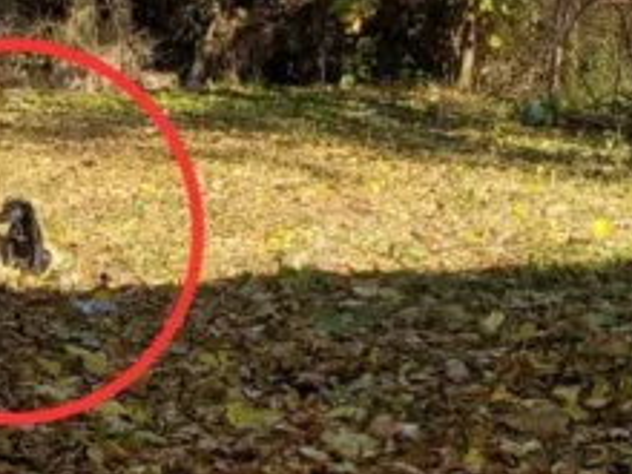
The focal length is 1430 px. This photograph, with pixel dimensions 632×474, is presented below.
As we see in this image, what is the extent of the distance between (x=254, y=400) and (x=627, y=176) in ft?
15.1

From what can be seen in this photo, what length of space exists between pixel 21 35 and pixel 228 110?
2.28 metres

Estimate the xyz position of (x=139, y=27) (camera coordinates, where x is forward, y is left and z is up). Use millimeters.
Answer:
(12311, 1530, 1823)

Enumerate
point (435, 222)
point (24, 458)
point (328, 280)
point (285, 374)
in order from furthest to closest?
point (435, 222)
point (328, 280)
point (285, 374)
point (24, 458)

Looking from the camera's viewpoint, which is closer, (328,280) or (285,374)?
(285,374)

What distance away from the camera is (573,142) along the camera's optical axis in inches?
382

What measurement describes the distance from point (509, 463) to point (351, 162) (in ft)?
16.3

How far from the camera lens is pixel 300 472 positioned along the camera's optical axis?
363 centimetres

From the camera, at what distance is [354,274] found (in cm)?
574

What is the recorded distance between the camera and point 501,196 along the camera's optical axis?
296 inches

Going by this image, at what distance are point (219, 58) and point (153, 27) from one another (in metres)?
0.65

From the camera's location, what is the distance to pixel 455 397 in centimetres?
424

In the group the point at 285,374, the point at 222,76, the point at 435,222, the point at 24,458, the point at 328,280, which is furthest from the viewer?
the point at 222,76

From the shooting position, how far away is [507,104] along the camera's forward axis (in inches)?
462

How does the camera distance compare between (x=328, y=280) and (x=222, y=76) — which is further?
(x=222, y=76)

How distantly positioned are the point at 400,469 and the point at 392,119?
718cm

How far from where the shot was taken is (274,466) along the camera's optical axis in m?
3.67

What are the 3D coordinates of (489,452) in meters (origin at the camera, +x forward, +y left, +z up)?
(3.80, -0.43, -0.55)

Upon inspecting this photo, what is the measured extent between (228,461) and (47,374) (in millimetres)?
845

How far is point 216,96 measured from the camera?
11741 millimetres

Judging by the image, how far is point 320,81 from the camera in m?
12.9

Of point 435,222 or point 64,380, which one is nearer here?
point 64,380

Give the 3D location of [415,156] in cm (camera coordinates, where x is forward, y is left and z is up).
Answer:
(890, -59, 49)
